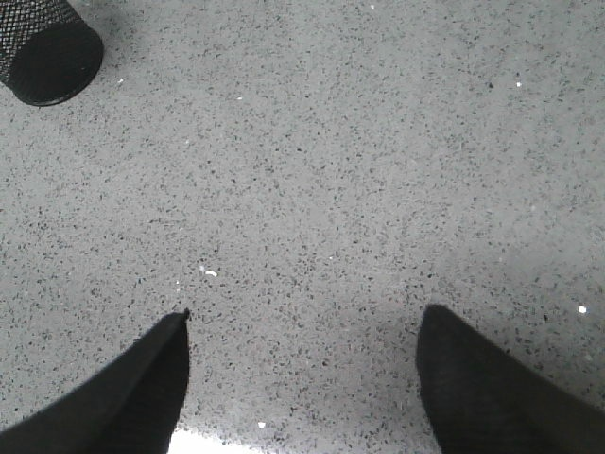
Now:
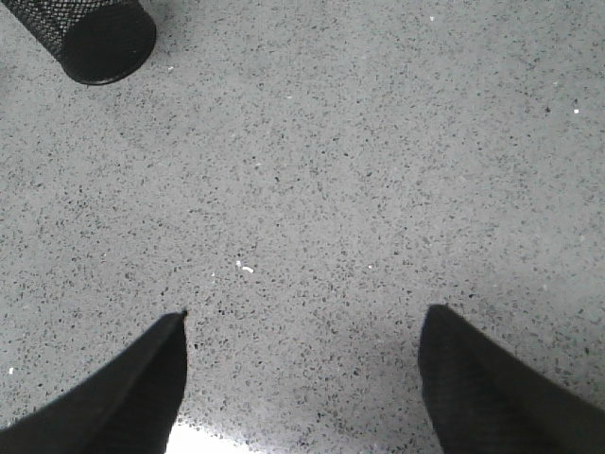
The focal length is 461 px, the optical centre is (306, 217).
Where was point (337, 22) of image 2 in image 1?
[281, 19]
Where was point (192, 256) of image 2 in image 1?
[155, 266]
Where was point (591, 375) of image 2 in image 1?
[551, 342]
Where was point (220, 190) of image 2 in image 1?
[178, 197]
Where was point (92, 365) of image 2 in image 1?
[65, 384]
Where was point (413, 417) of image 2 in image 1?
[383, 401]
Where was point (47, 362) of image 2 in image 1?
[21, 386]
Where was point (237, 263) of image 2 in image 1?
[201, 268]
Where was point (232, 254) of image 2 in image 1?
[194, 260]
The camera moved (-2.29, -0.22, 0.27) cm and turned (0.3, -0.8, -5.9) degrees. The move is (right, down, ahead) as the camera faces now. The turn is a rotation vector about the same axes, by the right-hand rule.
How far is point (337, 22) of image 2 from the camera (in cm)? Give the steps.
In image 1: (281, 19)
Lens distortion: small
Without the rotation = (281, 19) rotated by (-0.3, 0.8, 5.9) degrees = (308, 21)
Parallax in x = 308 - 337 = -29 px
Pixels from centre = 308 - 306 = 2 px
Depth = (focal length · move right - pixels from centre · move ahead) / parallax = (461 · (-2.29) - 2 · 0.27) / (-29) = (-1055.69 - 0.54) / (-29) = -1056.23 / (-29) = 36.4 cm
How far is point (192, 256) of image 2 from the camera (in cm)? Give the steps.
In image 1: (155, 266)
Lens distortion: small
Without the rotation = (155, 266) rotated by (-0.3, 0.8, 5.9) degrees = (158, 253)
Parallax in x = 158 - 192 = -34 px
Pixels from centre = 158 - 306 = -148 px
Depth = (focal length · move right - pixels from centre · move ahead) / parallax = (461 · (-2.29) - (-148) · 0.27) / (-34) = (-1055.69 - (-39.96)) / (-34) = -1015.73 / (-34) = 29.9 cm
